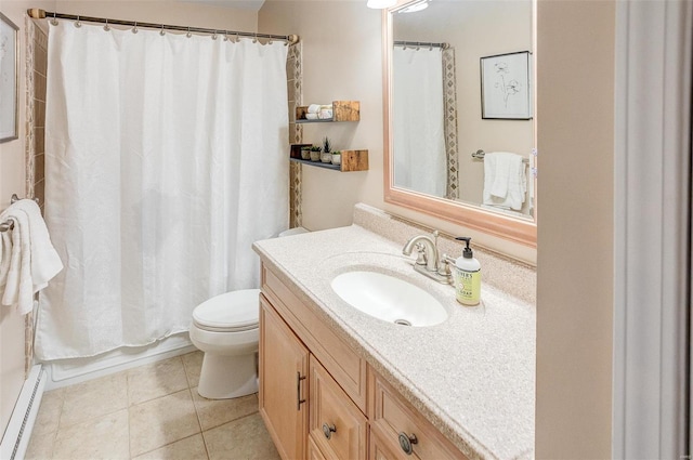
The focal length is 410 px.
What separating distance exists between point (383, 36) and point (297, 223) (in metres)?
1.31

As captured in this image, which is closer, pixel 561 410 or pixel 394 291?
pixel 561 410

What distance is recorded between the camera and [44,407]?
2.06m

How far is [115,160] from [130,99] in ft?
1.10

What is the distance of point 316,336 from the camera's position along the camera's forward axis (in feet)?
3.88

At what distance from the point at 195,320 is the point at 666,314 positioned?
1960mm

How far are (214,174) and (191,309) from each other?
820mm

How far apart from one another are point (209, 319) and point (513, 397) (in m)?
1.59

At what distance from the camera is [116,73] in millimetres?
2080

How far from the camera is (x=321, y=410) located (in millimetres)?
1180

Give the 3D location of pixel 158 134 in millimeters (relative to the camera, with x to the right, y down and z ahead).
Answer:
(-1018, -516, 2213)

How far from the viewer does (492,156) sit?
1.26 m

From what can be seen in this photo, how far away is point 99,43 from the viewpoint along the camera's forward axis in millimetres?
2029

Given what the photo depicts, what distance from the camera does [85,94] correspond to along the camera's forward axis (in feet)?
6.65

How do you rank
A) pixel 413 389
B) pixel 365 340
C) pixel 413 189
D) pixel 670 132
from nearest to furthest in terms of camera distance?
1. pixel 670 132
2. pixel 413 389
3. pixel 365 340
4. pixel 413 189

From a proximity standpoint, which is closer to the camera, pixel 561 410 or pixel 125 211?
pixel 561 410

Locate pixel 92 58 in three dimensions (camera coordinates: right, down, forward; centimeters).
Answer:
(-126, -85, 202)

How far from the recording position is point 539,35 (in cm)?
43

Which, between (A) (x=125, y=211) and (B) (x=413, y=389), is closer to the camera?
(B) (x=413, y=389)

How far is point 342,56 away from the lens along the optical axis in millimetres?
2023

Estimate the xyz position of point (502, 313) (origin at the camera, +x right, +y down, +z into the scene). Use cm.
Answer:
(41, 22, 106)

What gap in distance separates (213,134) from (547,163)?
2168mm

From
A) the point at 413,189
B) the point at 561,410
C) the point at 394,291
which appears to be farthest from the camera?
the point at 413,189
